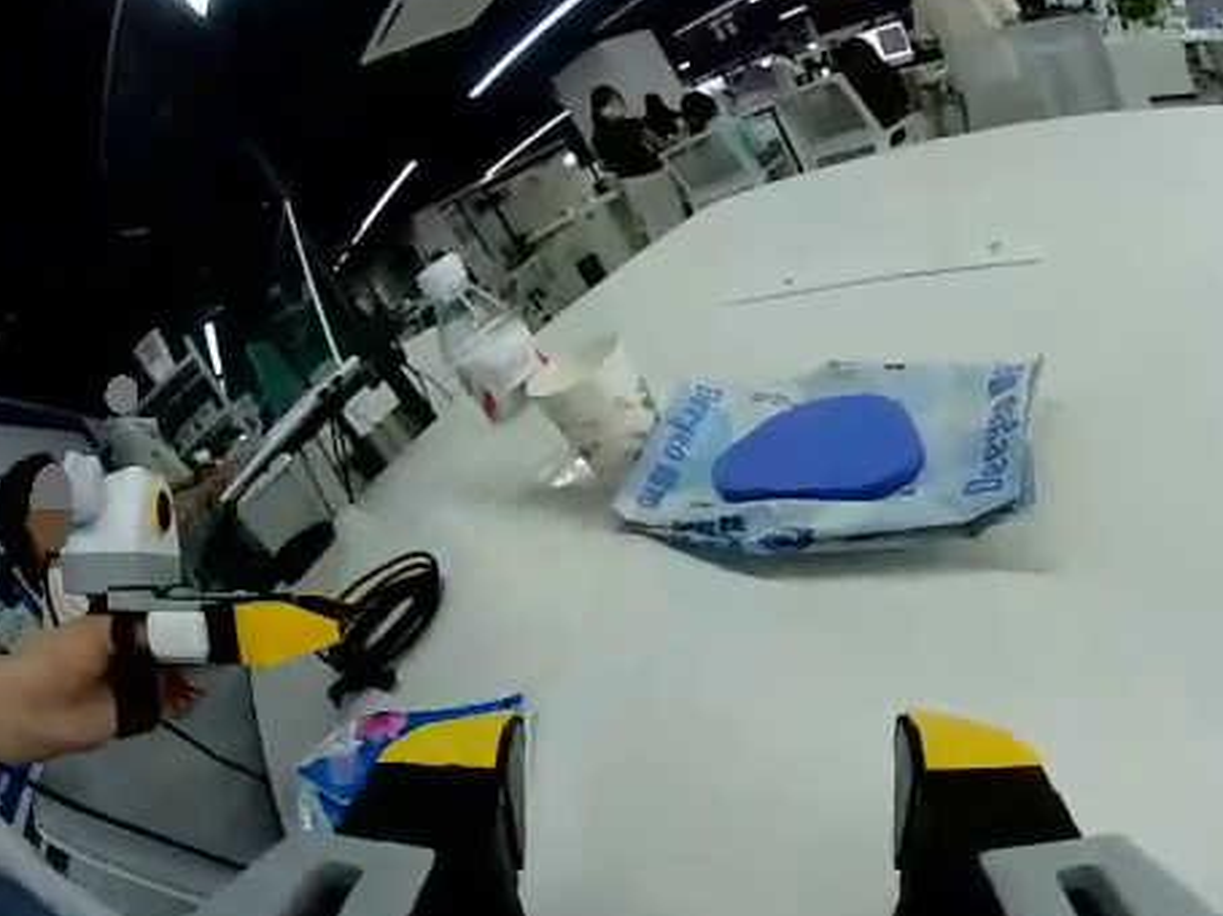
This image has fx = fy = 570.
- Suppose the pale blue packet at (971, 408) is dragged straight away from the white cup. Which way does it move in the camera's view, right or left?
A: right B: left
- A
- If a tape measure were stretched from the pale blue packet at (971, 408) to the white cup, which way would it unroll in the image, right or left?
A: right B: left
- B
